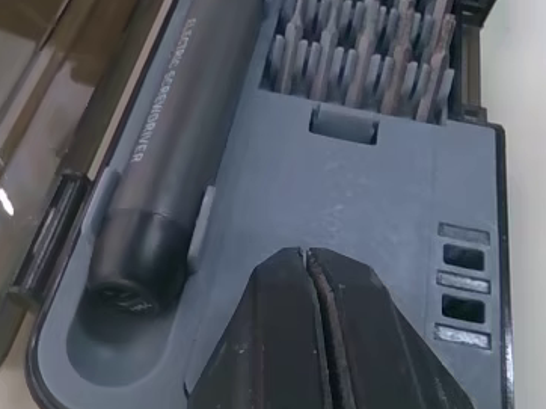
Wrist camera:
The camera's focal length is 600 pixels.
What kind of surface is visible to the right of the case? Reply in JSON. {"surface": "plain, pale, off-white"}
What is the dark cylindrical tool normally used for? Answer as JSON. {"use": "driving and removing screws"}
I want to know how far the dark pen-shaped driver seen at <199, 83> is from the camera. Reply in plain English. Maybe 4.6in.
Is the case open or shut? The case is open.
